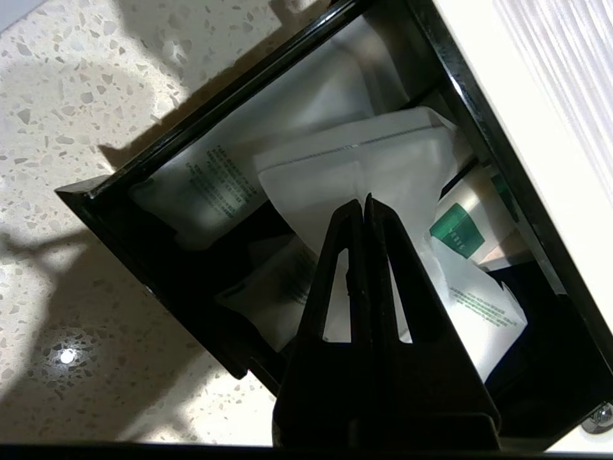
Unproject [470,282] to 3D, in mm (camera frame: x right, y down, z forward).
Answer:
(65, 21, 162)

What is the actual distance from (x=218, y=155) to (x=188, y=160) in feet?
0.036

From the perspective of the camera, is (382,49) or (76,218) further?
(76,218)

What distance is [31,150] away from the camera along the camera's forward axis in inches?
6.82

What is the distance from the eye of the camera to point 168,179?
0.510 feet

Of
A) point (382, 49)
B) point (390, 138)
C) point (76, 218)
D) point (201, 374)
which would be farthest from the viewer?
point (201, 374)

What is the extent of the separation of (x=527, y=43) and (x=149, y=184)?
0.443ft

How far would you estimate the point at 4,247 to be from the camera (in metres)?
0.181

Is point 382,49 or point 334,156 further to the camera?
point 382,49

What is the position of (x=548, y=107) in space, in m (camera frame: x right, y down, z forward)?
(0.078, -0.040, 0.131)

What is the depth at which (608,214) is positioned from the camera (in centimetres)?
14.4

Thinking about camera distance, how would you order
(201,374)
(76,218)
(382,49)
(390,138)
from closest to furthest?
(390,138)
(382,49)
(76,218)
(201,374)

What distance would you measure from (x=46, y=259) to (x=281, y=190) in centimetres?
11.6

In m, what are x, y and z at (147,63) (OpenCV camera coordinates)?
(-0.064, -0.067, 0.172)

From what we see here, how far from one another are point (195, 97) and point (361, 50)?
7.1cm

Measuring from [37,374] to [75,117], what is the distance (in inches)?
4.61

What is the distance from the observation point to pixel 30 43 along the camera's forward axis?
165 mm

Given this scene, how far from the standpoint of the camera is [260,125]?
0.156 meters

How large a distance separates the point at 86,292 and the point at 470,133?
0.172m

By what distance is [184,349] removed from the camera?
0.664 ft

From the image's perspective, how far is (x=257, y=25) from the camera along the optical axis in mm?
174

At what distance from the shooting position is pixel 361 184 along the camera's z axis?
0.438 ft

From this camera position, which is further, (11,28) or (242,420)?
(242,420)
